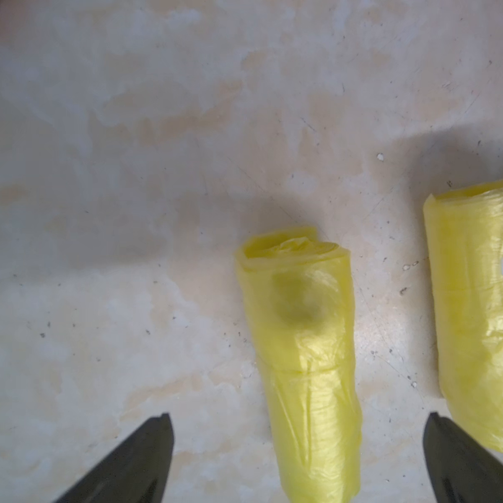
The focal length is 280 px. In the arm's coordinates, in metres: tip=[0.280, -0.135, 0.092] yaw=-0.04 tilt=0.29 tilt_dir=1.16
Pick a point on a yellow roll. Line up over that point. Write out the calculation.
Yellow roll: at (293, 271)
Spot straight below the gripper: (282, 365)
Error right in the image ~ 0.005 m
Error up in the image ~ 0.042 m
Image right, in the arm's axes = (cos(yaw), sin(yaw)) = (cos(-0.04), sin(-0.04)) = (0.999, -0.040)
Image up, in the arm's axes = (-sin(yaw), cos(yaw)) = (0.040, 0.999)
Move = error right * image right + error up * image up = 0.005 * (0.999, -0.040) + 0.042 * (0.040, 0.999) = (0.007, 0.042) m
New position = tip + move = (0.280, -0.135) + (0.007, 0.042) = (0.287, -0.093) m
Distance to move = sqrt(0.007**2 + 0.042**2) = 0.043 m
Lined up before the move (within 0.02 m)? 0.043 >= 0.02, so no
